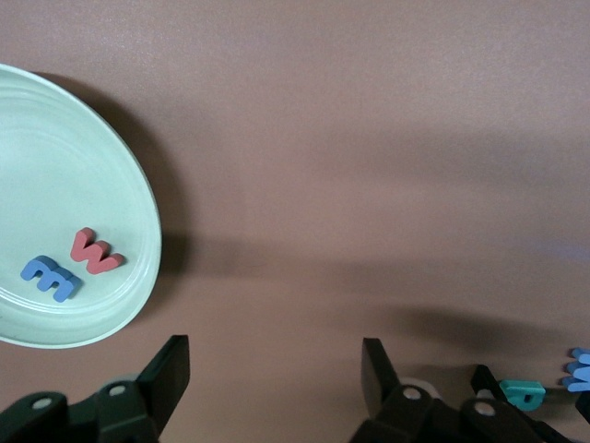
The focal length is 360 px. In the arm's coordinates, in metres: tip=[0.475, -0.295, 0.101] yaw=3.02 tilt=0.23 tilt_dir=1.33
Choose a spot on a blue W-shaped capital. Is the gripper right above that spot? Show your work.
Blue W-shaped capital: at (41, 265)
Where the gripper would land: (287, 262)
Offset right in the image ≈ -0.181 m
Offset up in the image ≈ 0.004 m
Image right, in the arm's axes = (cos(yaw), sin(yaw)) = (cos(3.02), sin(3.02)) = (-0.993, 0.121)
Image up, in the arm's axes = (-sin(yaw), cos(yaw)) = (-0.121, -0.993)
Move = offset right × image right + offset up × image up = -0.181 × (-0.993, 0.121) + 0.004 × (-0.121, -0.993) = (0.179, -0.026) m
Goal = tip + move = (0.475, -0.295) + (0.179, -0.026) = (0.654, -0.321) m
Distance to move = √(0.179² + (-0.026)²) = 0.181 m
Lined up (within 0.02 m)? 0.181 ≥ 0.02, so no
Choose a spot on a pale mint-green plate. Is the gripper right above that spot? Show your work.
Pale mint-green plate: at (70, 175)
Where the gripper would land: (287, 262)
Offset right in the image ≈ -0.150 m
Offset up in the image ≈ 0.069 m
Image right, in the arm's axes = (cos(yaw), sin(yaw)) = (cos(3.02), sin(3.02)) = (-0.993, 0.121)
Image up, in the arm's axes = (-sin(yaw), cos(yaw)) = (-0.121, -0.993)
Move = offset right × image right + offset up × image up = -0.150 × (-0.993, 0.121) + 0.069 × (-0.121, -0.993) = (0.141, -0.087) m
Goal = tip + move = (0.475, -0.295) + (0.141, -0.087) = (0.616, -0.382) m
Distance to move = √(0.141² + (-0.087)²) = 0.166 m
Lined up (within 0.02 m)? 0.166 ≥ 0.02, so no
